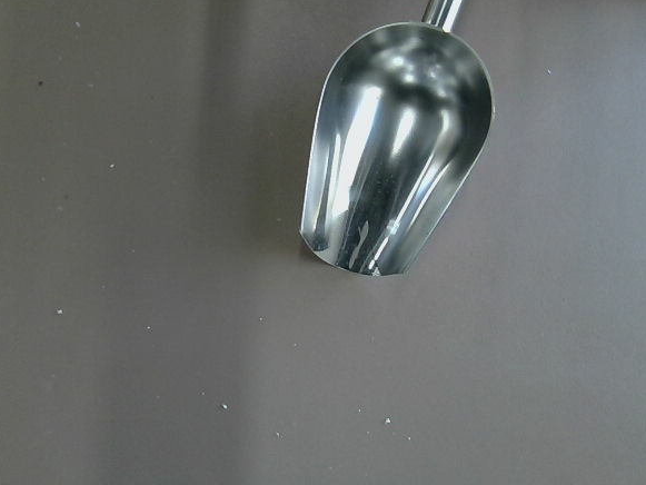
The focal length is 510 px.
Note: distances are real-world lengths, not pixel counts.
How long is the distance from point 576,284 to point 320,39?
22.9cm

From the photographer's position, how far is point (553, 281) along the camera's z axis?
1.090 ft

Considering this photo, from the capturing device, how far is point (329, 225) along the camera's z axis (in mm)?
311

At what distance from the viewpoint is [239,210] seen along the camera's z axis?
32.7 cm

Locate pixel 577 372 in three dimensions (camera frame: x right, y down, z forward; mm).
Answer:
(166, 84, 333)

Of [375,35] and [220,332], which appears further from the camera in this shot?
[220,332]

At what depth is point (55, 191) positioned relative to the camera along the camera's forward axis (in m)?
0.323

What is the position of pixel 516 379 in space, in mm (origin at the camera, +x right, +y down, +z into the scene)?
(125, 89, 332)

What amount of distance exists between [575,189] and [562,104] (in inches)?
2.23

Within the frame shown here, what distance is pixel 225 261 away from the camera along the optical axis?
0.326m

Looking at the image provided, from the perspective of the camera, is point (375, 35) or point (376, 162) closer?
point (375, 35)

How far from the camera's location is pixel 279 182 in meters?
0.328

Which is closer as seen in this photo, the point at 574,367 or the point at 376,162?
the point at 376,162

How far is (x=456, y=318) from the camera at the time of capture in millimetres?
331

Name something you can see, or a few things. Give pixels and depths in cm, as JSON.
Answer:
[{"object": "metal scoop", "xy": [396, 181], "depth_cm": 30.7}]

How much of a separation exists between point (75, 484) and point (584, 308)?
34.2 cm

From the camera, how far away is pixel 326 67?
0.329 meters

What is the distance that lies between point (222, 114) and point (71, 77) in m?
0.097
